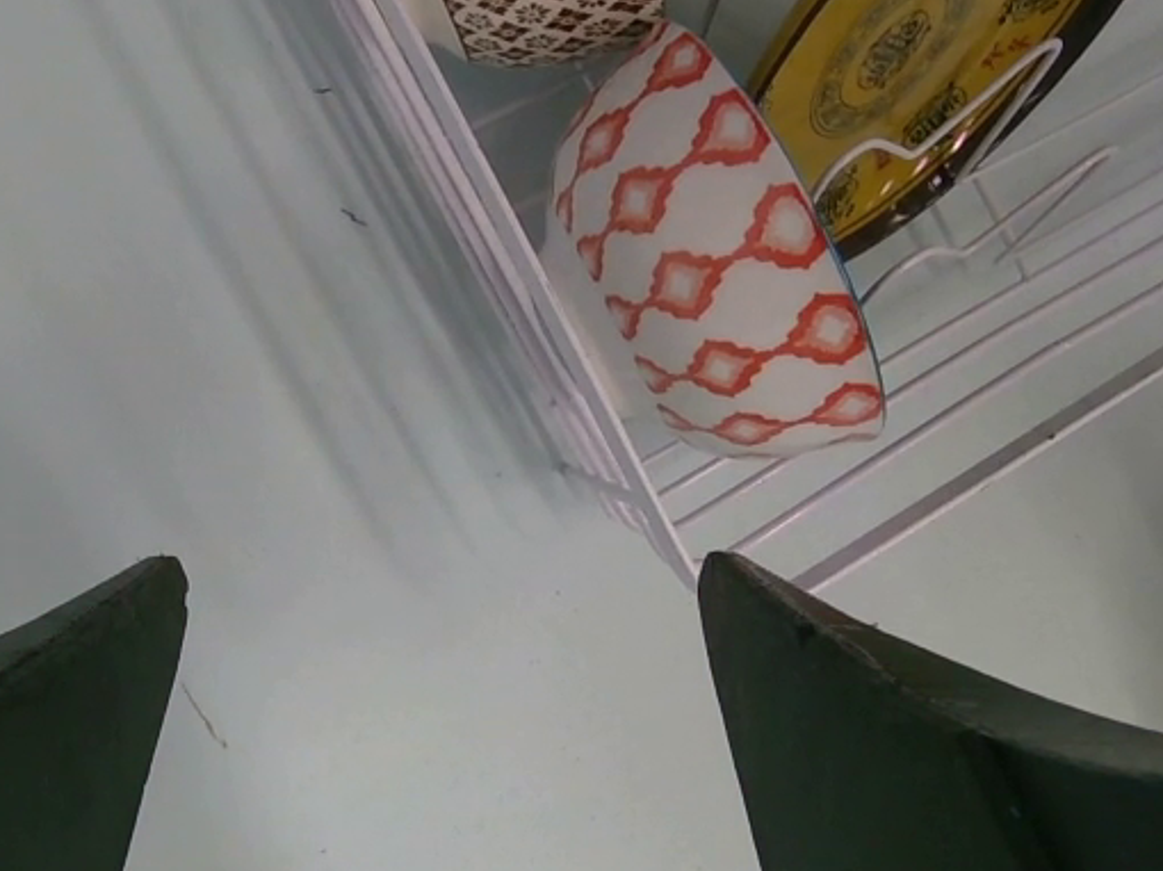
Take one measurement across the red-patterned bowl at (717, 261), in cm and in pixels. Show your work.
Actual size: about 9.9 cm
Opposite edges: (605, 83), (785, 454)
Size in pixels = sqrt((785 - 605)^2 + (454 - 83)^2) = 412 px
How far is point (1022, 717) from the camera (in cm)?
7.8
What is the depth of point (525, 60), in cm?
23.8
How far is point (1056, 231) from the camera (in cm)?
33.8
